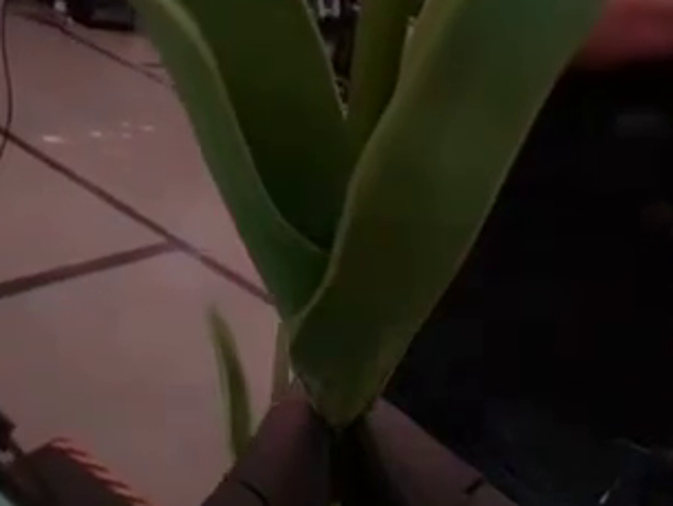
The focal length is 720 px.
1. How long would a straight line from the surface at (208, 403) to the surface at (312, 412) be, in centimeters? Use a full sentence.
As the crow flies, the surface at (208, 403) to the surface at (312, 412) is 191.6 cm.
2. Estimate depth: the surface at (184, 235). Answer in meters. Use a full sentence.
Measured from the camera, the surface at (184, 235) is 2.808 m away.
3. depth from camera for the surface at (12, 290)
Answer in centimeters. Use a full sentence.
In this image, the depth of the surface at (12, 290) is roughly 206.2 cm.
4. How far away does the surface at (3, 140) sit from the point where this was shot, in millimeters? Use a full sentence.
The distance from the camera to the surface at (3, 140) is 2981 mm.
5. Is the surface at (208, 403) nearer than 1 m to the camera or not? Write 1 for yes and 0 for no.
0
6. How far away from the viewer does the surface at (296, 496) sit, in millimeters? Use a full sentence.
The estimated depth of the surface at (296, 496) from the camera is 69 mm.
